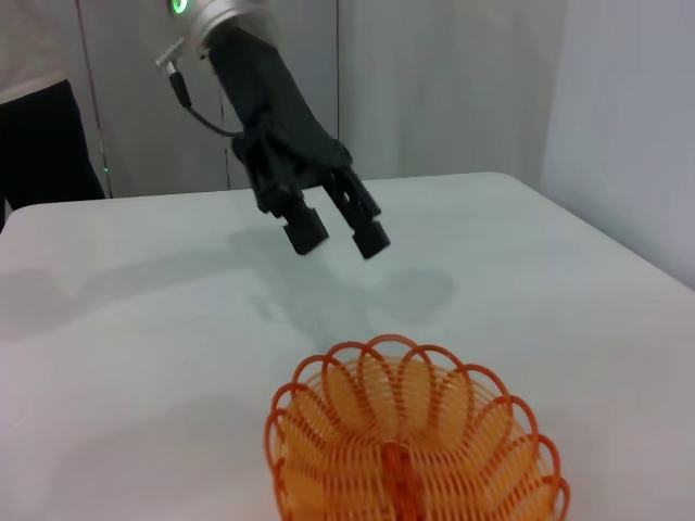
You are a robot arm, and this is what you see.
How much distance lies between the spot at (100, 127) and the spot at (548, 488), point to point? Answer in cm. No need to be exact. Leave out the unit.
161

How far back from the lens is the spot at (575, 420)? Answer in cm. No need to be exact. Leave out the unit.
43

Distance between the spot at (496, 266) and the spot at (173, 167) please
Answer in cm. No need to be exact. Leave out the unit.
132

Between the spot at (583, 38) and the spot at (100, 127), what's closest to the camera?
spot at (583, 38)

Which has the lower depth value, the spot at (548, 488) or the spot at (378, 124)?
spot at (548, 488)

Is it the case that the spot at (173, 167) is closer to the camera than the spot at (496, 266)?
No.

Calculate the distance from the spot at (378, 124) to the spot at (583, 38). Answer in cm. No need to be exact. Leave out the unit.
73

